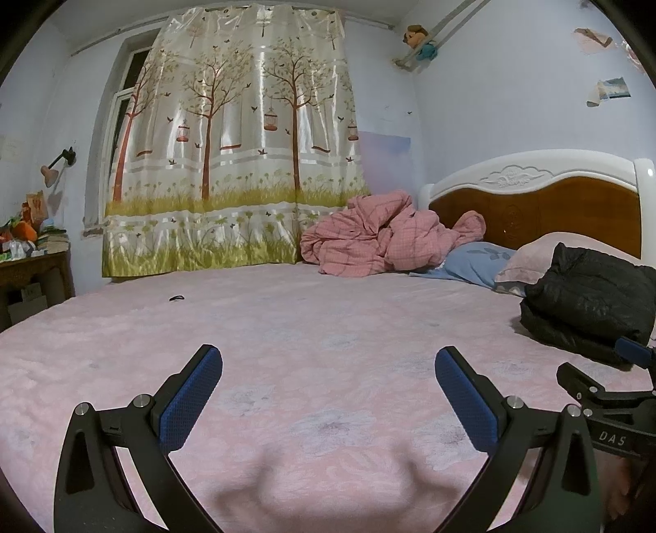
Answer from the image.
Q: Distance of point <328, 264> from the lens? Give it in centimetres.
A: About 111.0 centimetres
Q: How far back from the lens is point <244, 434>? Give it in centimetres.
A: About 21.0 centimetres
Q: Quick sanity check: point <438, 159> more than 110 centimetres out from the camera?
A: Yes
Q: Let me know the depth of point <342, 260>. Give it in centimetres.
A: About 109.7 centimetres
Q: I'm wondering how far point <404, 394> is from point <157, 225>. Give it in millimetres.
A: About 1329 millimetres
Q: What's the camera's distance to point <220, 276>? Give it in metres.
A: About 1.028 metres
